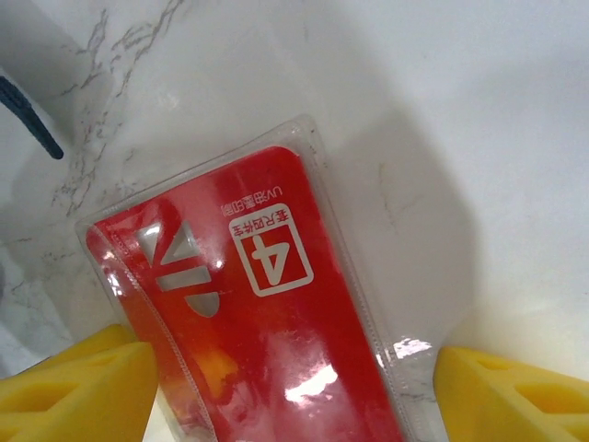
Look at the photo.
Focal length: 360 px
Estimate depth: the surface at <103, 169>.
Around 4.7 inches
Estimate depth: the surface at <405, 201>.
Around 3.4 inches
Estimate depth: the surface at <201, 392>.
Around 4.7 inches
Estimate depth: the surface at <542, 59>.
Around 2.7 inches
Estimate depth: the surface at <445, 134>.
Around 3.1 inches
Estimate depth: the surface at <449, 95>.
Around 3.0 inches
